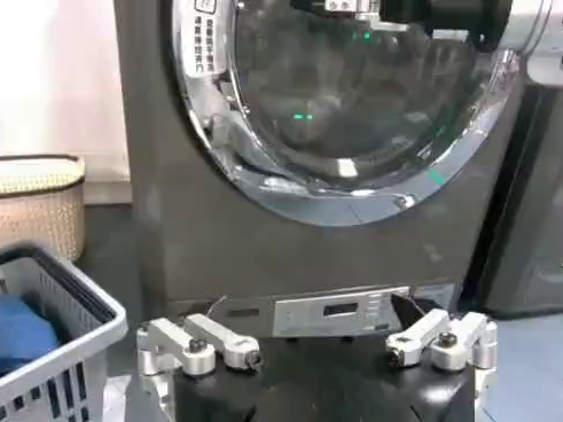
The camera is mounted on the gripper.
- How far is the surface at (240, 177) away from the surface at (130, 356)? Report lengths in cm.
= 42
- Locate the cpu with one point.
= Not in this picture
- What's the depth to the surface at (137, 401)? Report lengths in cm.
= 62
- What is the distance between the camera and the dryer door located at (353, 104)? Report lengths in cm.
= 60
